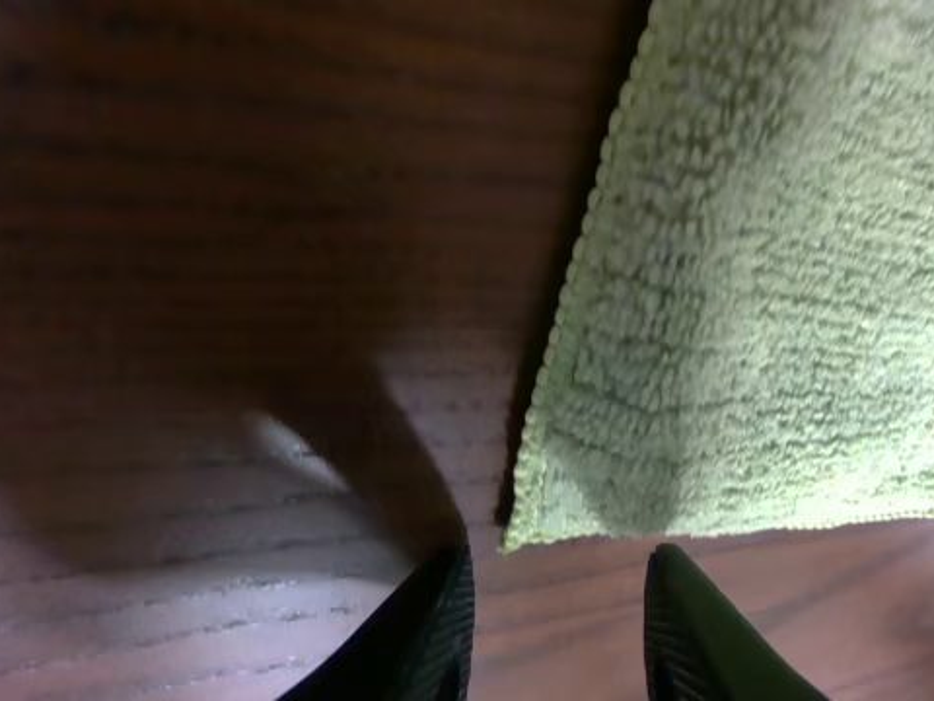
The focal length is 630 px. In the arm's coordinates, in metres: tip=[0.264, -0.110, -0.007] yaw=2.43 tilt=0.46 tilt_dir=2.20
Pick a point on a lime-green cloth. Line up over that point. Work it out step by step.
Lime-green cloth: at (857, 343)
Where the gripper would land: (529, 544)
Gap right in the picture ≈ 0.057 m
Gap up in the picture ≈ 0.026 m
Picture right, in the arm's axes = (cos(yaw), sin(yaw)) = (cos(2.43), sin(2.43)) = (-0.757, 0.653)
Picture up, in the arm's axes = (-sin(yaw), cos(yaw)) = (-0.653, -0.757)
Move = gap right * picture right + gap up * picture up = 0.057 * (-0.757, 0.653) + 0.026 * (-0.653, -0.757) = (-0.060, 0.018) m
New position = tip + move = (0.264, -0.110) + (-0.060, 0.018) = (0.204, -0.092) m
Length of the move = sqrt((-0.060)^2 + 0.018^2) = 0.063 m
Already lined up (within 0.02 m)? 0.063 >= 0.02, so no
